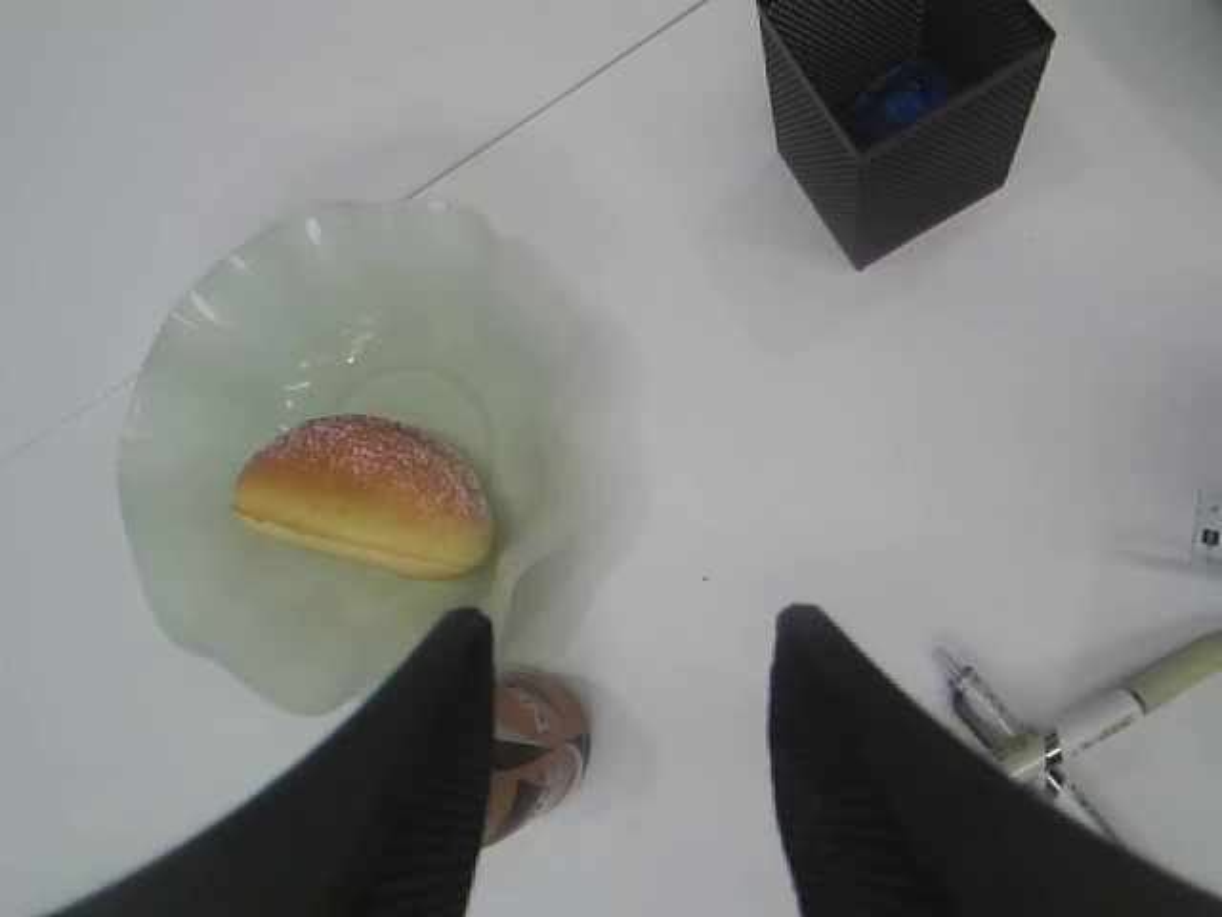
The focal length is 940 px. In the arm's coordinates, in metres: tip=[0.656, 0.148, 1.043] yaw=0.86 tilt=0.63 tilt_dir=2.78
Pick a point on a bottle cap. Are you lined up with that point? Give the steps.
Bottle cap: at (533, 747)
Going straight down, the gripper lands at: (788, 651)
Error right in the image ~ -0.082 m
Error up in the image ~ -0.031 m
Image right, in the arm's axes = (cos(yaw), sin(yaw)) = (cos(0.86), sin(0.86)) = (0.652, 0.758)
Image up, in the arm's axes = (-sin(yaw), cos(yaw)) = (-0.758, 0.652)
Move = error right * image right + error up * image up = -0.082 * (0.652, 0.758) + (-0.031) * (-0.758, 0.652) = (-0.030, -0.082) m
New position = tip + move = (0.656, 0.148) + (-0.030, -0.082) = (0.626, 0.066) m
Length of the move = sqrt((-0.030)**2 + (-0.082)**2) = 0.087 m
Lined up (within 0.02 m)? 0.087 >= 0.02, so no
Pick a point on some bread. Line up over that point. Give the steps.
Bread: at (361, 497)
Going straight down, the gripper lands at: (788, 651)
Error right in the image ~ -0.161 m
Error up in the image ~ 0.060 m
Image right, in the arm's axes = (cos(yaw), sin(yaw)) = (cos(0.86), sin(0.86)) = (0.652, 0.758)
Image up, in the arm's axes = (-sin(yaw), cos(yaw)) = (-0.758, 0.652)
Move = error right * image right + error up * image up = -0.161 * (0.652, 0.758) + 0.060 * (-0.758, 0.652) = (-0.150, -0.083) m
New position = tip + move = (0.656, 0.148) + (-0.150, -0.083) = (0.506, 0.065) m
Length of the move = sqrt((-0.150)**2 + (-0.083)**2) = 0.171 m
Already lined up (within 0.02 m)? 0.171 >= 0.02, so no
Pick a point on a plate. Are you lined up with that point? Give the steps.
Plate: at (518, 346)
Going straight down, the gripper lands at: (788, 651)
Error right in the image ~ -0.112 m
Error up in the image ~ 0.132 m
Image right, in the arm's axes = (cos(yaw), sin(yaw)) = (cos(0.86), sin(0.86)) = (0.652, 0.758)
Image up, in the arm's axes = (-sin(yaw), cos(yaw)) = (-0.758, 0.652)
Move = error right * image right + error up * image up = -0.112 * (0.652, 0.758) + 0.132 * (-0.758, 0.652) = (-0.173, 0.001) m
New position = tip + move = (0.656, 0.148) + (-0.173, 0.001) = (0.483, 0.149) m
Length of the move = sqrt((-0.173)**2 + 0.001**2) = 0.173 m
Lined up (within 0.02 m)? 0.173 >= 0.02, so no
